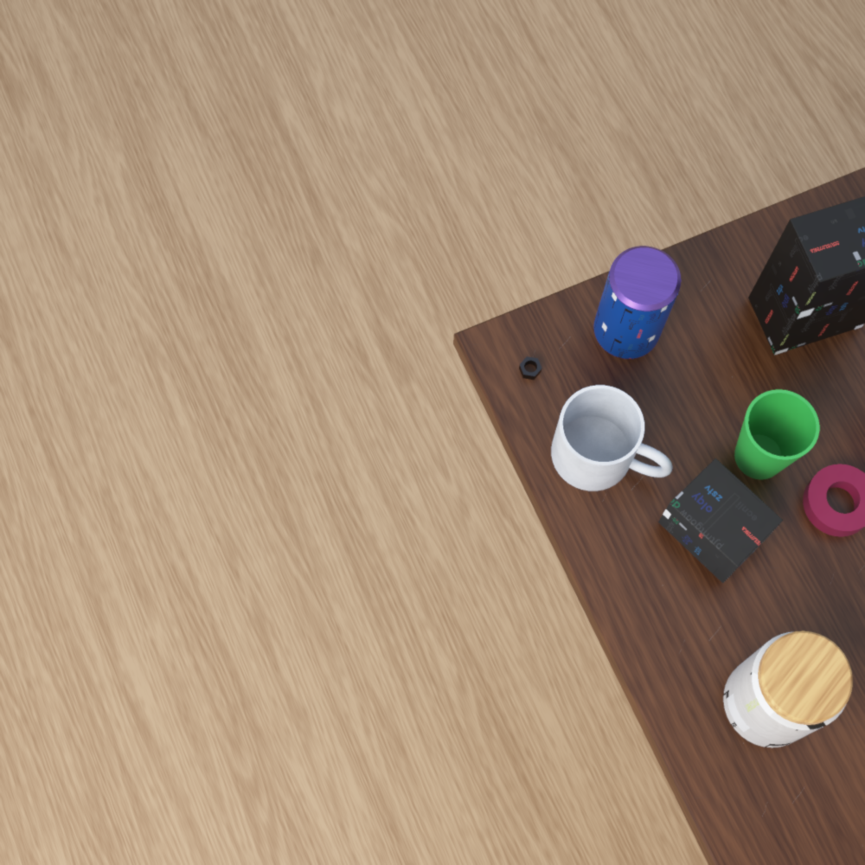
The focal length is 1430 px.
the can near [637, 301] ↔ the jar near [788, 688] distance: 0.37 m.
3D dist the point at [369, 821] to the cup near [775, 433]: 1.04 m.
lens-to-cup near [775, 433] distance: 1.37 m.
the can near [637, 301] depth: 1.30 m.
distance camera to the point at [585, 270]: 2.44 m.
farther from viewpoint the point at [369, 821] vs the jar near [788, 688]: The point at [369, 821].
